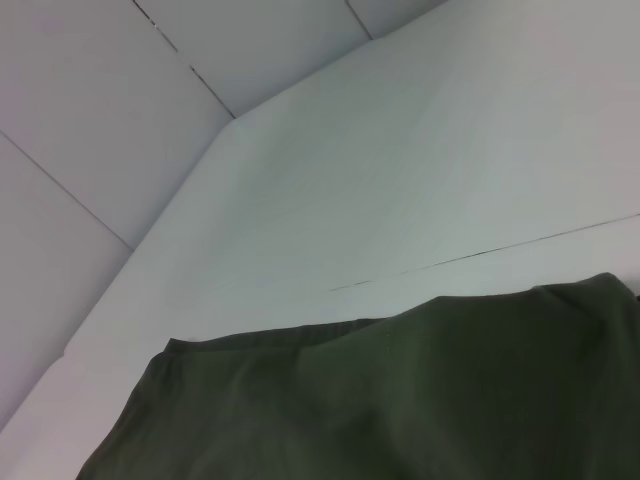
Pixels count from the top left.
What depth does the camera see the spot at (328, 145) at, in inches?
About 31.8 in from the camera.

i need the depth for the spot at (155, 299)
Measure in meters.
I'd estimate 0.820 m.

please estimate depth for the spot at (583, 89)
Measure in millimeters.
It's roughly 513 mm from the lens.

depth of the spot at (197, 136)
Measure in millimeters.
1216 mm, roughly.

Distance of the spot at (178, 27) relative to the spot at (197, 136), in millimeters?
My estimate is 205 mm.

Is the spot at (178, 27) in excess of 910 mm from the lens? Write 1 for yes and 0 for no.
1

